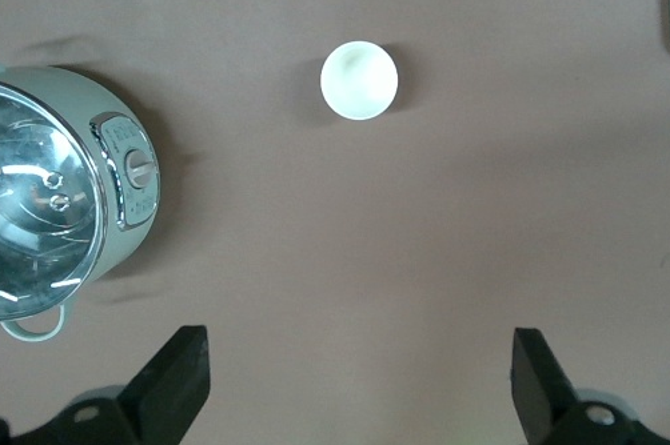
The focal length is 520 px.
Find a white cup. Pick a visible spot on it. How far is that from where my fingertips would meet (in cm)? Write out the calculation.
Where the fingertips would meet: pixel (360, 355), depth ≈ 16.4 cm
White cup: pixel (359, 73), depth ≈ 55.0 cm
Ahead = object depth - fingertip depth = 55.0 - 16.4 = 38.6 cm
Right of the fingertips ≈ -2.5 cm
Down from the fingertips ≈ -15.4 cm
Total distance = √(ahead² + right² + down²) = √(38.6² + (-2.5)² + (-15.4)²) = 41.6 cm
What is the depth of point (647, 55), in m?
0.589
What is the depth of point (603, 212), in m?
0.625
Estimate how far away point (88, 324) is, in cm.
65.2
